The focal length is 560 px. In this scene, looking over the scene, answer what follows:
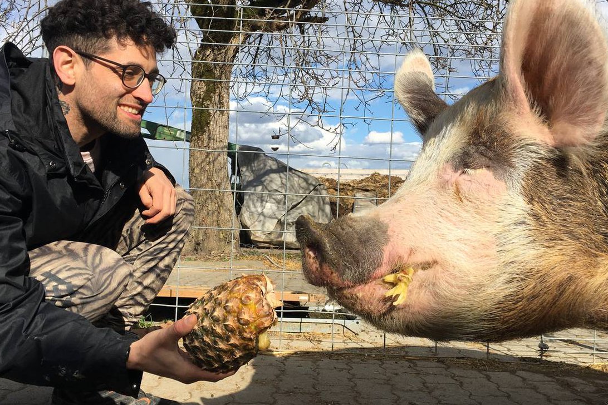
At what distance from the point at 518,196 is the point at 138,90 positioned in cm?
161

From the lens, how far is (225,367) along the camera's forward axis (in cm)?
176

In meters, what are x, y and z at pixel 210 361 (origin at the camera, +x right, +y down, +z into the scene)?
(-0.29, 0.50, 1.75)

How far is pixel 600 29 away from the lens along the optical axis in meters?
1.77

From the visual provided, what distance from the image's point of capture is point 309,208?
8415mm

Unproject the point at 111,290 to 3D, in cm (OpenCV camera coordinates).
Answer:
(-85, 39, 246)

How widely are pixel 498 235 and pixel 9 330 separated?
1666 mm

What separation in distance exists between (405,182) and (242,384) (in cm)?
204

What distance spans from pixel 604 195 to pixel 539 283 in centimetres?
41

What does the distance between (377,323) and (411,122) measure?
44.2 inches

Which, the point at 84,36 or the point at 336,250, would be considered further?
the point at 84,36

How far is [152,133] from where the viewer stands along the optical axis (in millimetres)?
5305

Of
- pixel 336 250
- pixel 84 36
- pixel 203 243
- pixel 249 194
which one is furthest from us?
pixel 249 194

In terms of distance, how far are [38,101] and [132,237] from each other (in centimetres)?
96

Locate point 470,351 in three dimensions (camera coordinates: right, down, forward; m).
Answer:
(1.44, 1.29, 4.88)

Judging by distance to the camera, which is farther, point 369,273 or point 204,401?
point 204,401

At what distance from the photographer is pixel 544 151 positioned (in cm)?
204

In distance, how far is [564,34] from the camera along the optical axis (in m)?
1.80

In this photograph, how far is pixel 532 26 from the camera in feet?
6.05

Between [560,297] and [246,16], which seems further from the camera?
[246,16]

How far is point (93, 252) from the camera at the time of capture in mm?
2489

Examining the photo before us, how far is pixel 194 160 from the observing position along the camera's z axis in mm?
6679

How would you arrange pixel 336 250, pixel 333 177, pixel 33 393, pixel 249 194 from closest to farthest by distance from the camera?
pixel 336 250 < pixel 33 393 < pixel 249 194 < pixel 333 177
